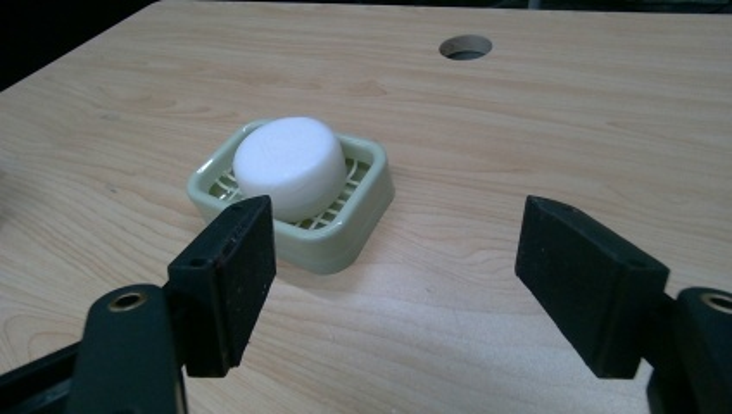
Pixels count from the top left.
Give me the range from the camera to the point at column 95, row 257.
approximately 0.262 metres
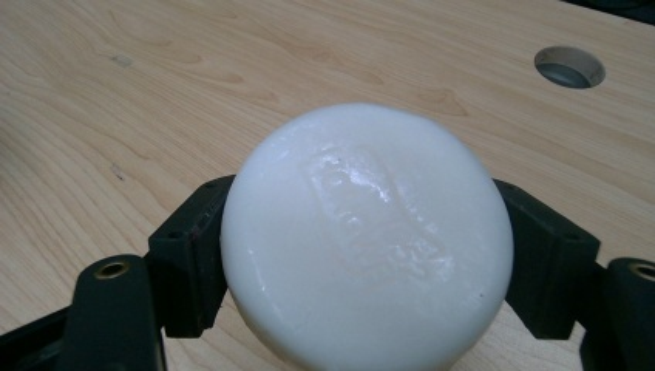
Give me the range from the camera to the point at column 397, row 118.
approximately 0.081 metres
